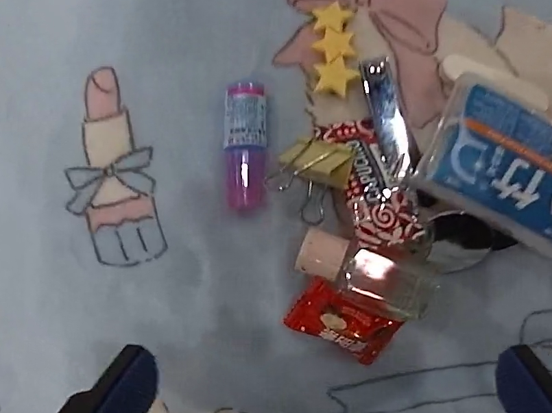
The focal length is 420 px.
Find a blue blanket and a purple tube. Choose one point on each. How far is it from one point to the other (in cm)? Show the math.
Blue blanket: pixel (8, 255), depth ≈ 15.3 cm
Purple tube: pixel (243, 148), depth ≈ 16.3 cm
Offset in the image plane ≈ 12.1 cm
Depth offset = 16.3 - 15.3 = 1.0 cm
Straight-line distance = sqrt(offset in the image plane^2 + depth offset^2) = sqrt(12.1^2 + 1.0^2) = 12.1 cm
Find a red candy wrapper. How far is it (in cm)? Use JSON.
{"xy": [341, 327], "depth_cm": 15.7}
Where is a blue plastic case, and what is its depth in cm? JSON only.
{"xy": [520, 169], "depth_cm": 14.5}
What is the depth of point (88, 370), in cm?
15.5
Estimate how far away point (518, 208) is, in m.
0.145
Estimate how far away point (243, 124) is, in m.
0.162
